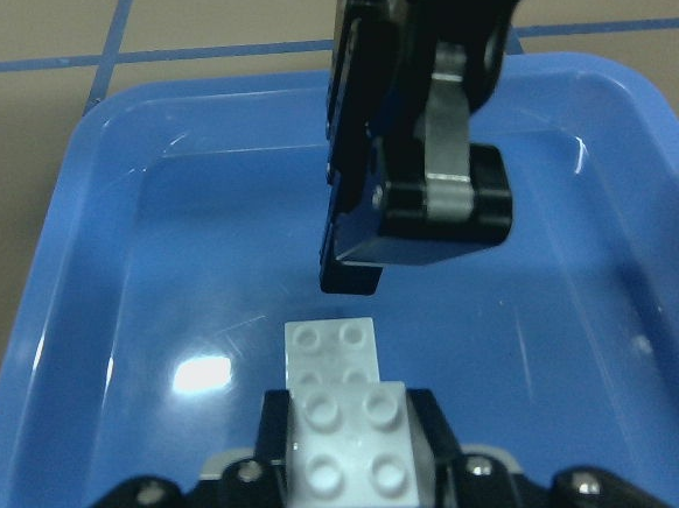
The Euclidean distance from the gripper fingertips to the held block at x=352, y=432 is 2.0 cm.
